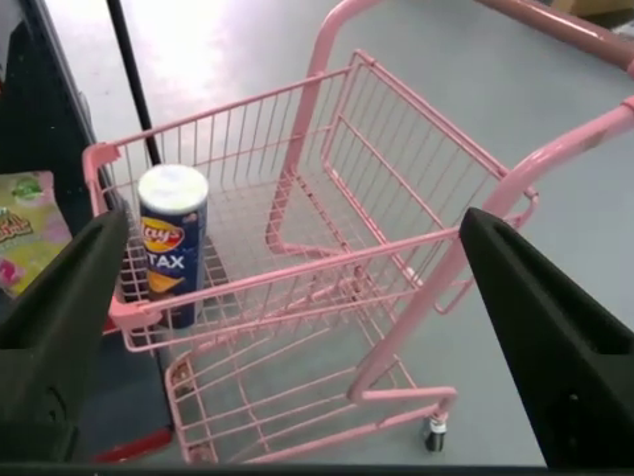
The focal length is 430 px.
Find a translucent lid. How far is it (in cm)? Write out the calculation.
Location: (173, 187)
Edge pixels: (138, 189), (208, 189)
Size in pixels = 208 - 138 = 70 px
Real size: about 6.5 cm
Distance = focal length * real size / size in pixels = 430 * 6.5 / 70 = 39.9 cm
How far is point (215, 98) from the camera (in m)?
2.073
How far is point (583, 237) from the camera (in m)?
1.498
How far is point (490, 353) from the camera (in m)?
1.173
